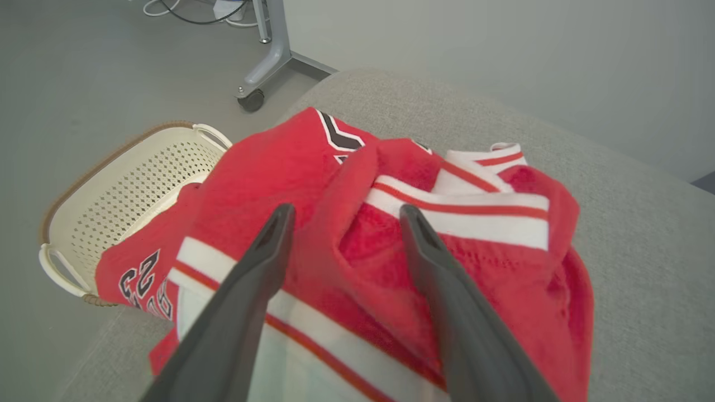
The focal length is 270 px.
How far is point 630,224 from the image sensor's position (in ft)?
0.677

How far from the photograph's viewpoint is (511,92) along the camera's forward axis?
0.523 meters

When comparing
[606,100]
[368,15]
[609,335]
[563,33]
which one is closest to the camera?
[609,335]

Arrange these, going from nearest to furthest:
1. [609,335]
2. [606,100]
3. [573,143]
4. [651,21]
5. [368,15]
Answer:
[609,335] → [573,143] → [651,21] → [606,100] → [368,15]

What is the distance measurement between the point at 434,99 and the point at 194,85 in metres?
0.794

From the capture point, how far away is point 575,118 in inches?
19.52

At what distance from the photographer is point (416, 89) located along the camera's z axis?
0.305m

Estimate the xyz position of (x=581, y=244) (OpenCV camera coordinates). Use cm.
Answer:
(16.7, 3.7, 19.6)

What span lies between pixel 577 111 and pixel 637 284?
42.8 cm

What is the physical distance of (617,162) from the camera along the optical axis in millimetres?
248

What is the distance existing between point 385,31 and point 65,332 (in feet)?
2.697

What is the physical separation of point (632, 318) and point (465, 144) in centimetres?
17.2

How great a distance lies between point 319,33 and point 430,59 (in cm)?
28.7

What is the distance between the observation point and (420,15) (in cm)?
50.5

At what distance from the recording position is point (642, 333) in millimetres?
164

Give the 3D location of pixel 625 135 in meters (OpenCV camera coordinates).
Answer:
(0.486, -0.106, 0.469)

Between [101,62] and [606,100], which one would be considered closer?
[606,100]

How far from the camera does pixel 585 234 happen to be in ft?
0.658

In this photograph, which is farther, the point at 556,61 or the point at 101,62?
the point at 101,62

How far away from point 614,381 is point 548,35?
1.576 feet

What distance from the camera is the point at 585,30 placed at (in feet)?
1.285

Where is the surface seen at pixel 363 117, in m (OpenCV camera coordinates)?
(0.009, -0.078, 0.278)

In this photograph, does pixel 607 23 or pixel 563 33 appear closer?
pixel 607 23
